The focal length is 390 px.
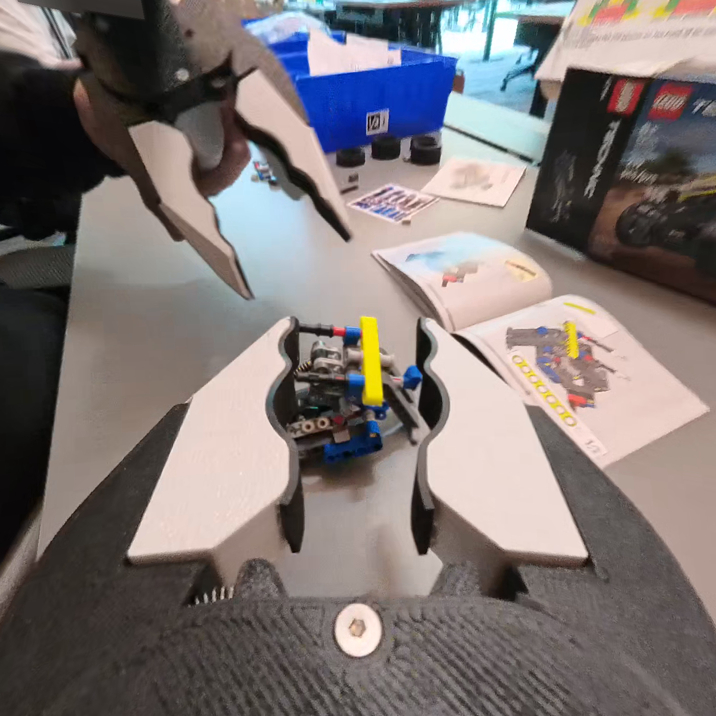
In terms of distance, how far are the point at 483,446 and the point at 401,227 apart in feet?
1.260

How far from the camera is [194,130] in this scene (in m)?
0.230

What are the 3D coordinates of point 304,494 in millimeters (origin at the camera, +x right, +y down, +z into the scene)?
(-28, 73, 210)

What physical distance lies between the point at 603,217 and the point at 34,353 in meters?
0.466

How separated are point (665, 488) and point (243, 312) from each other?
0.991 feet

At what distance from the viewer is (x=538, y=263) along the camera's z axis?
0.367 meters

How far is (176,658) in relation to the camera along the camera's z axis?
4.7 centimetres

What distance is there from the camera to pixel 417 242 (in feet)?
1.305

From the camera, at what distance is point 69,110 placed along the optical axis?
26.0 cm

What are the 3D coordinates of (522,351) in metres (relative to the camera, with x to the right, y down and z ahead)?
(0.111, -0.005, 0.264)

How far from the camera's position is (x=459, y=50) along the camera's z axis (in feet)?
15.896

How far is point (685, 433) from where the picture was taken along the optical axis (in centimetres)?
23.1

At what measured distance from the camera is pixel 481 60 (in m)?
4.788

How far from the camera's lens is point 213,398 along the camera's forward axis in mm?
93

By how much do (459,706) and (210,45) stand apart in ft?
0.907

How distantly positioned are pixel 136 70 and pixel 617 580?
27.3 centimetres

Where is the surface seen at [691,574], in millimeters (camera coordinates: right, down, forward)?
(150, 97, 178)

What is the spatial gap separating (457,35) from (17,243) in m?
5.556
